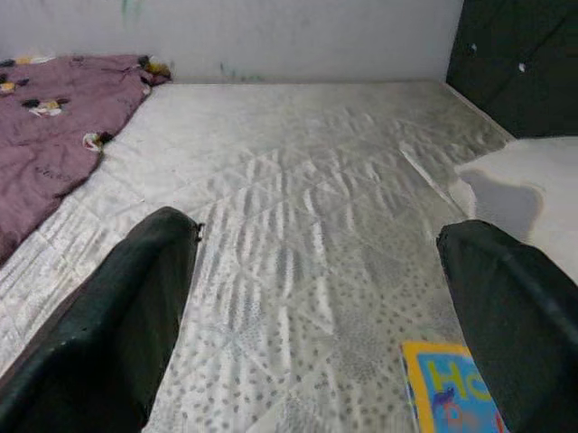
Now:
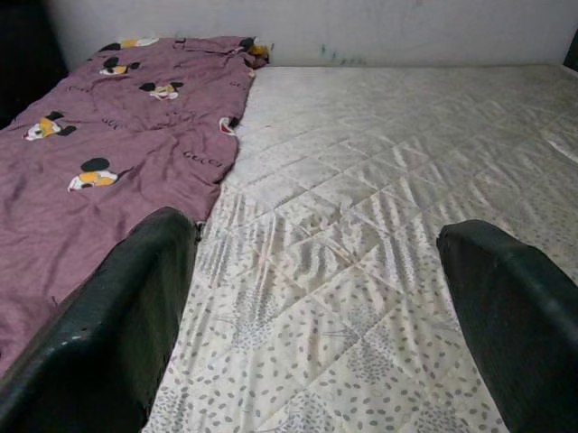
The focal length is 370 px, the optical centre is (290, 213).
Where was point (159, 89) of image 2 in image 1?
[42, 106]
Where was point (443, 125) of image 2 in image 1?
[309, 138]
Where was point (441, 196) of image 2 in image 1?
[272, 204]
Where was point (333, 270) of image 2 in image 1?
hidden
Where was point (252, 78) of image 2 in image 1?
[146, 94]
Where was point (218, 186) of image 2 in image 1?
[58, 200]
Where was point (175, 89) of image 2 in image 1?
[60, 106]
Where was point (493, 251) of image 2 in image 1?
on the gripper
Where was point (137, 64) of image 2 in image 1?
[26, 81]
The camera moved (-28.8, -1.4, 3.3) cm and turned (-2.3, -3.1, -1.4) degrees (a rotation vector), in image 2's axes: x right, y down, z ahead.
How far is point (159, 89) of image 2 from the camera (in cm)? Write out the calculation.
Match in image 1: (42, 106)
Lens distortion: small
Corrected for the turn = (42, 106) rotated by (2.3, 3.1, 1.4) degrees = (70, 88)
Parallax in x = 70 − 159 = -89 px
Pixels from centre = 70 − 290 = -220 px
Depth = (focal length × move right − pixels from centre × move ahead) / parallax = (370 × (-28.8) − (-220) × 3.3) / (-89) = (-10656 − (-726)) / (-89) = -9930 / (-89) = 111.6 cm
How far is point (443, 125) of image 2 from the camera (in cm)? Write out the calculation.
Match in image 1: (309, 138)
Lens distortion: small
Corrected for the turn = (309, 138) rotated by (2.3, 3.1, 1.4) degrees = (331, 123)
Parallax in x = 331 − 443 = -112 px
Pixels from centre = 331 − 290 = 41 px
Depth = (focal length × move right − pixels from centre × move ahead) / parallax = (370 × (-28.8) − 41 × 3.3) / (-112) = (-10656 − 135.3) / (-112) = -10791.3 / (-112) = 96.4 cm
